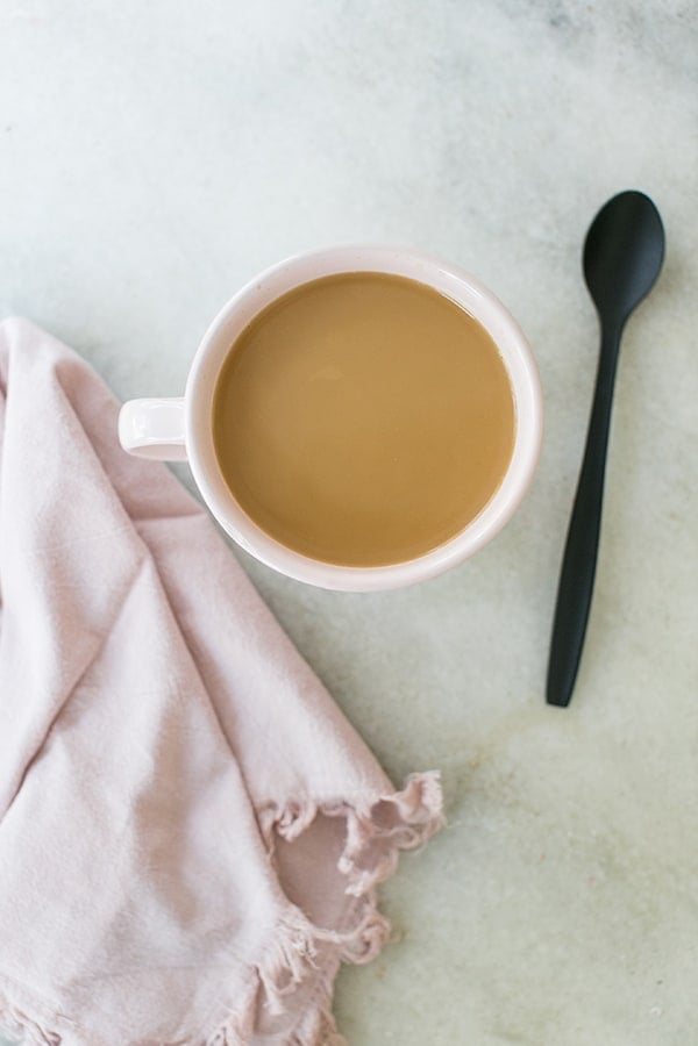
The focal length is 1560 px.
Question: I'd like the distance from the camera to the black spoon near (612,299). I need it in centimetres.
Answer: 48.1

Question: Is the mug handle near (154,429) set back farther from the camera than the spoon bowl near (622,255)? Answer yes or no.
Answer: No.

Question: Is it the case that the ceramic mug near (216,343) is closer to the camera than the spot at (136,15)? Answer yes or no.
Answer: Yes.

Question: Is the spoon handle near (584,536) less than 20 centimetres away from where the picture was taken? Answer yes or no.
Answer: No.

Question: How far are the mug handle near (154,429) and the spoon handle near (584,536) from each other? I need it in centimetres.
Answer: 13.9

